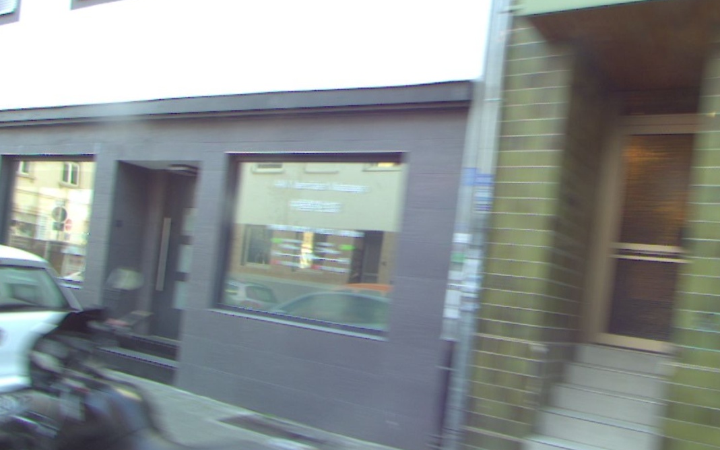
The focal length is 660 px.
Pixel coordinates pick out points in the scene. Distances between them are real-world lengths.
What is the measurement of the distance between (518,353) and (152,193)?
5.63 m

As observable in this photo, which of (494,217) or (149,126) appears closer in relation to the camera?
(494,217)

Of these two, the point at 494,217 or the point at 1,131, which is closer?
the point at 494,217

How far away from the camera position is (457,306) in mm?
5481

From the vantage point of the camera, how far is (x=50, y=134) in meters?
9.51

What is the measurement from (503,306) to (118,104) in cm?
574

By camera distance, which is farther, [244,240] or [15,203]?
[15,203]

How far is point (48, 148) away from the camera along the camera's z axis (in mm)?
9502

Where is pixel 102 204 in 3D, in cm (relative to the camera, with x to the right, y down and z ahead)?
(-320, -21, 866)

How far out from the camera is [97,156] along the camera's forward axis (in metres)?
8.81

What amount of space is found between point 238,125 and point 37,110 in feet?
12.7

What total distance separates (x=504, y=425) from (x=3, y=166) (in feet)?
27.7

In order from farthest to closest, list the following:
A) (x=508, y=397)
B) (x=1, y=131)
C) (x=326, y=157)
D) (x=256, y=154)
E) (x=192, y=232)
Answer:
(x=1, y=131) > (x=192, y=232) > (x=256, y=154) > (x=326, y=157) > (x=508, y=397)

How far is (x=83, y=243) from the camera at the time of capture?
9122 mm

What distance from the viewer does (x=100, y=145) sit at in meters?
8.83

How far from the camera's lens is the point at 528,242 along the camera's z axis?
5.31 m

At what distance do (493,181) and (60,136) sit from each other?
20.9ft

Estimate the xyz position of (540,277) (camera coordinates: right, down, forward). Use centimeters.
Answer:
(145, 40, 522)

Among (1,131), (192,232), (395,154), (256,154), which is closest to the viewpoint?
(395,154)

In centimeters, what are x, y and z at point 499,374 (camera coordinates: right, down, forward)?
(115, 118, 527)

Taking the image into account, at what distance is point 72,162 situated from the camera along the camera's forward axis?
369 inches

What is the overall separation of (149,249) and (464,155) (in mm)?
4843

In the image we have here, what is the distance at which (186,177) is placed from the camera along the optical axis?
28.0ft
